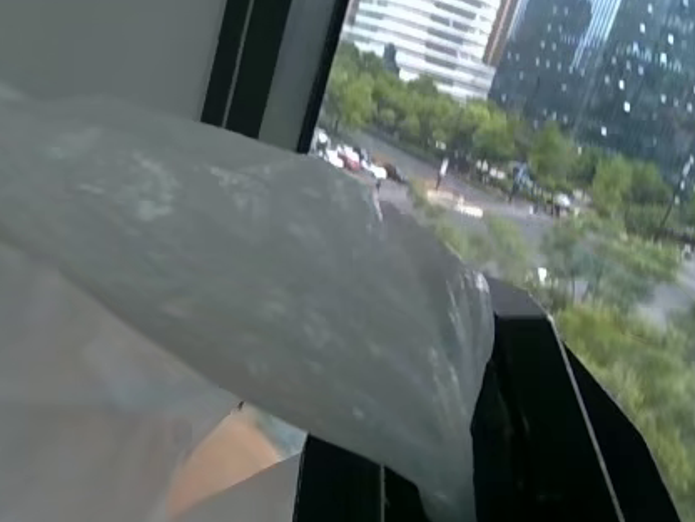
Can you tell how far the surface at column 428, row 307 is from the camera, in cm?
It's 7.1 centimeters away.

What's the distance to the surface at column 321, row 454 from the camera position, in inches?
Around 2.6 inches.

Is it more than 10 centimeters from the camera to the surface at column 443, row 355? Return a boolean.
False

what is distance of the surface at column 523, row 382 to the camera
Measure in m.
Depth: 0.067 meters.

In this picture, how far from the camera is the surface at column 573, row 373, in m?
It's roughly 0.068 meters from the lens.

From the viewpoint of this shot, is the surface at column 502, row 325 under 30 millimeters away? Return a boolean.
False

